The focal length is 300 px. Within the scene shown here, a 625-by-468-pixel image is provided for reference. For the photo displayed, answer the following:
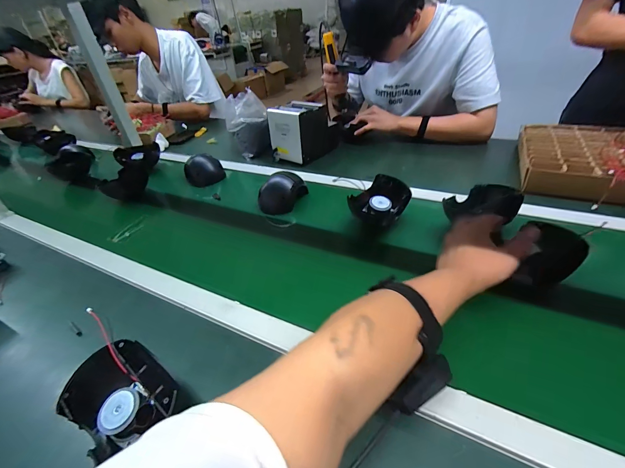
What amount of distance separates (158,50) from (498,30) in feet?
6.997

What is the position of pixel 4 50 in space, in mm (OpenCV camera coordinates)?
(-1552, -925, 1497)

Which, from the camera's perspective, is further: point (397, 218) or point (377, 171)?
point (377, 171)

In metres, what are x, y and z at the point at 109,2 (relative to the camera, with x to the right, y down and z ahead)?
(-0.725, -0.825, 1.059)

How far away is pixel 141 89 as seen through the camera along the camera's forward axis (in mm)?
1459

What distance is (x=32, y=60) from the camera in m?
1.611

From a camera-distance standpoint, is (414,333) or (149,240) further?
(149,240)

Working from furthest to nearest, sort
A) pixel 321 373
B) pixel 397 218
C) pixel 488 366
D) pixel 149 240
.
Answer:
pixel 488 366
pixel 149 240
pixel 397 218
pixel 321 373

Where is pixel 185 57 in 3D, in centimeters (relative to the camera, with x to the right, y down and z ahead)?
(-51.9, -72.0, 121.4)

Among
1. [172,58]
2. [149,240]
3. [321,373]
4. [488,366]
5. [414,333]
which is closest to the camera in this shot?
[321,373]

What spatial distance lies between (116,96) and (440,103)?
1035 millimetres

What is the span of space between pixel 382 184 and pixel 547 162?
0.369 m

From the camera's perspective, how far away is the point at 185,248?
32.50 inches

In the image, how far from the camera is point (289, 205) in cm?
68.6

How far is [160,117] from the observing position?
1195mm

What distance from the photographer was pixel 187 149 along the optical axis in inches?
45.90

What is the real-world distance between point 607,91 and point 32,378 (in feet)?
4.432

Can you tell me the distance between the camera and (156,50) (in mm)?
1248

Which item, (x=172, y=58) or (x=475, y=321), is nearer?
(x=475, y=321)

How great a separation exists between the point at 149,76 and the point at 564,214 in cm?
162.4

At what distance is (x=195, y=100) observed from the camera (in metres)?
1.252

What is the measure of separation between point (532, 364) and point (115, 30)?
181.2cm

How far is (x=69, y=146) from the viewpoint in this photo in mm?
1030
